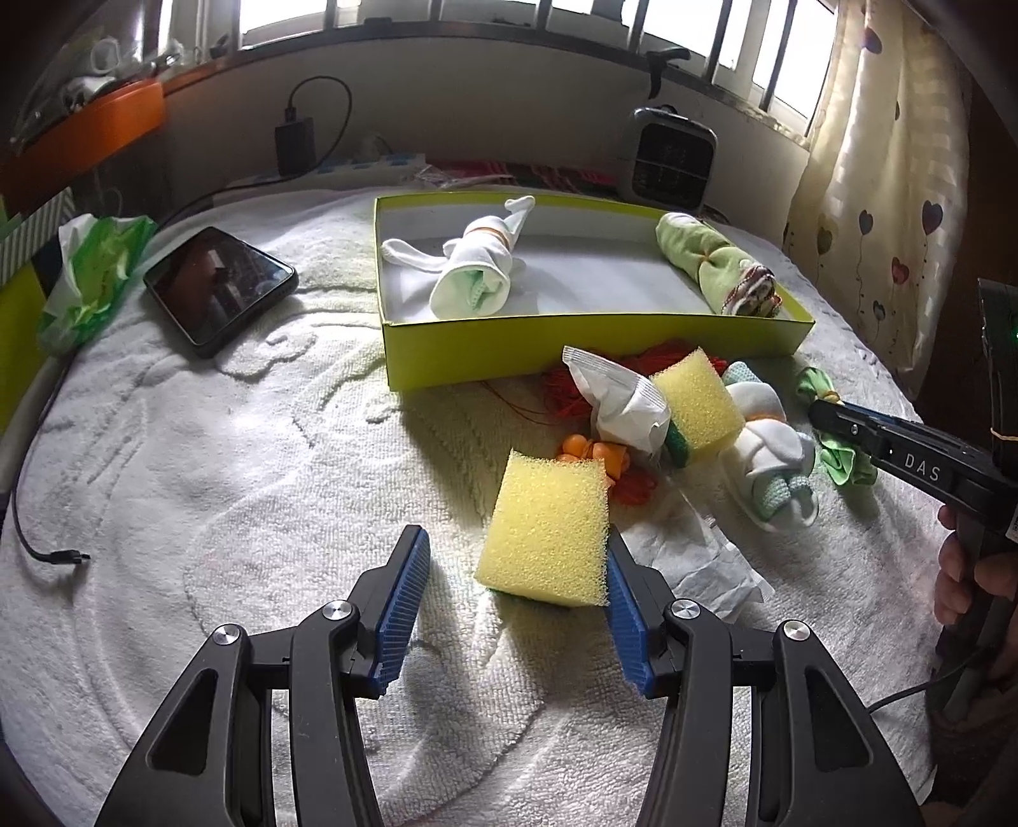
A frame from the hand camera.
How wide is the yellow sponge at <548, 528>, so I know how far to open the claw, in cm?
About 3.3 centimeters.
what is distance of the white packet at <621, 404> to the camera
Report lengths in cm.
The camera is 12.7 centimeters from the white packet at <621, 404>.
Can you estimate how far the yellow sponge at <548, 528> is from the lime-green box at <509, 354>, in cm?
~7.9 centimeters
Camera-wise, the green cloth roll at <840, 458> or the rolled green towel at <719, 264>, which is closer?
the green cloth roll
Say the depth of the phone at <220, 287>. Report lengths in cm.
Around 18.0 centimeters.
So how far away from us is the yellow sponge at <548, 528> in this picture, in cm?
About 10.5 centimeters from the camera.
